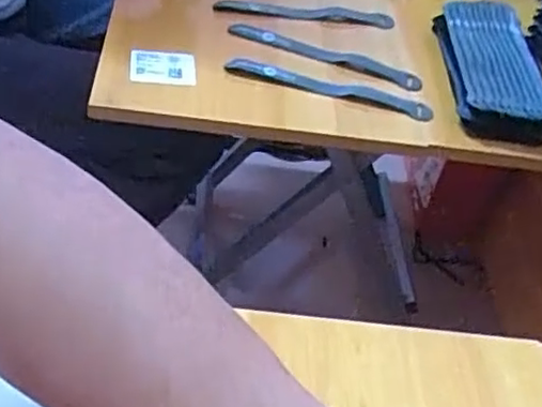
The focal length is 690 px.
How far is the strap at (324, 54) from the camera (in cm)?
69.9
